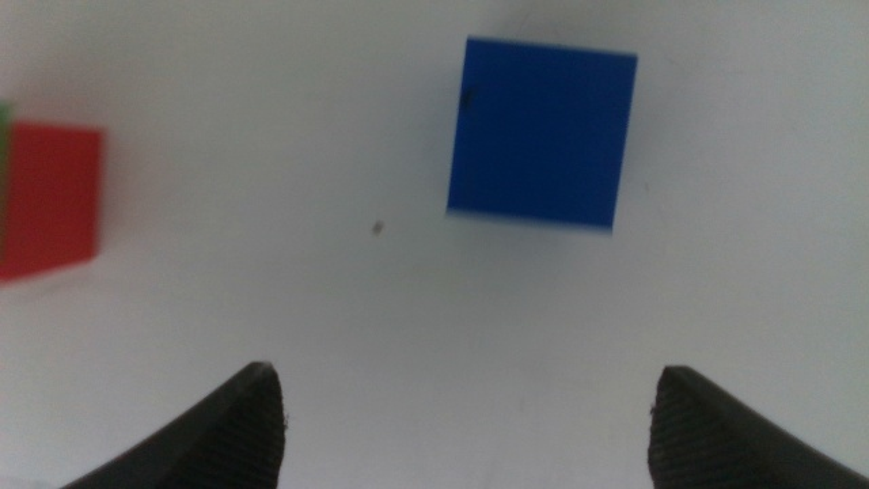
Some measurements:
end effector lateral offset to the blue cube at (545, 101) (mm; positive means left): -24
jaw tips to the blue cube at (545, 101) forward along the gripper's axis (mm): 73
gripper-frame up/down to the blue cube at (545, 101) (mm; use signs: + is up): +49
